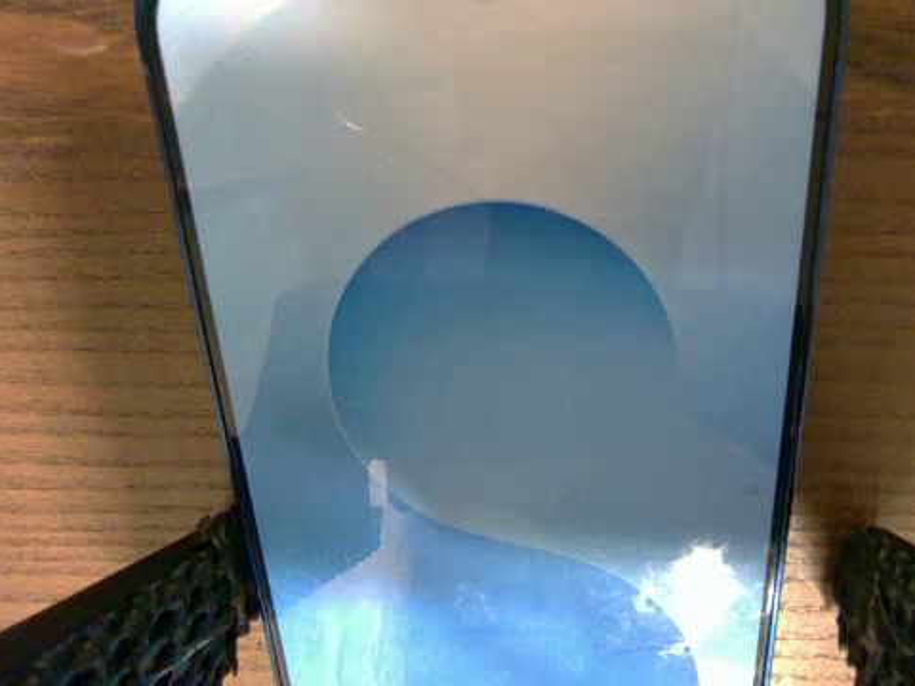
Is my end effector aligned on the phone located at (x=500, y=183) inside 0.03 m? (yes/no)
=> No.
